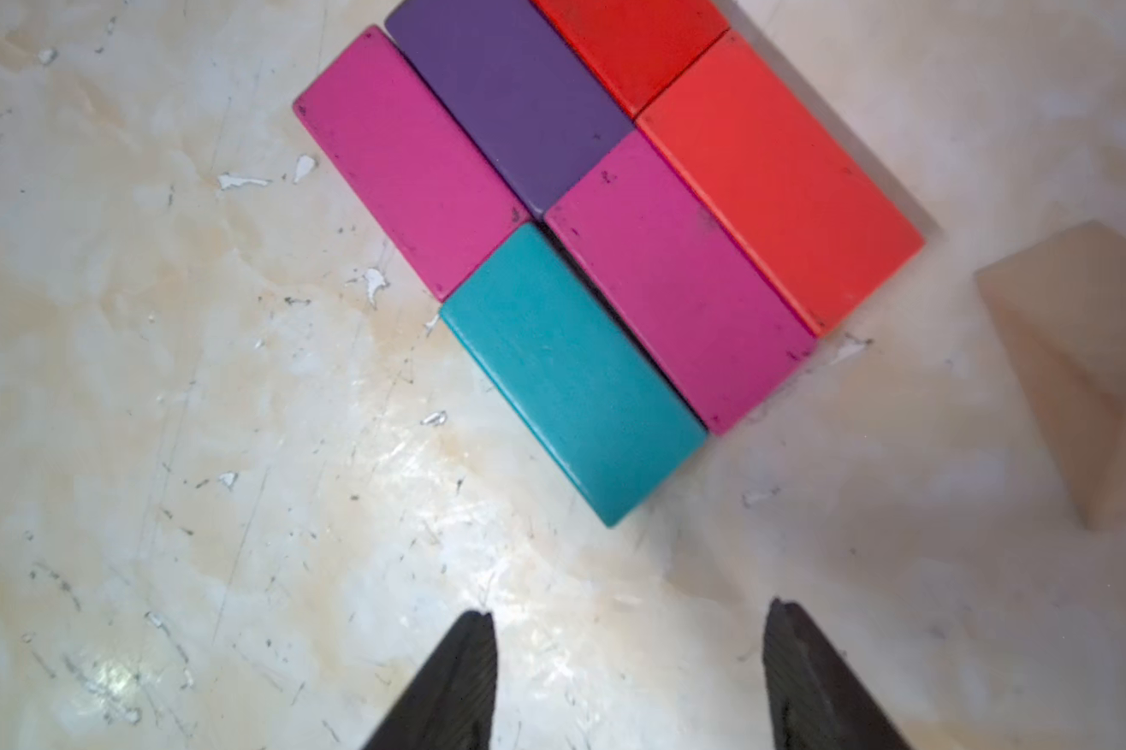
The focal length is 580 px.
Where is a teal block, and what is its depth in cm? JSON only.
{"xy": [589, 392], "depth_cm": 12.6}
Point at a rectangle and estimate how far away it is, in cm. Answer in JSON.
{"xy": [383, 129], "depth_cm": 13.6}
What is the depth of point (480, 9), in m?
0.14
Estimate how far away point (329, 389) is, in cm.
15.0
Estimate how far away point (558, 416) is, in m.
0.13
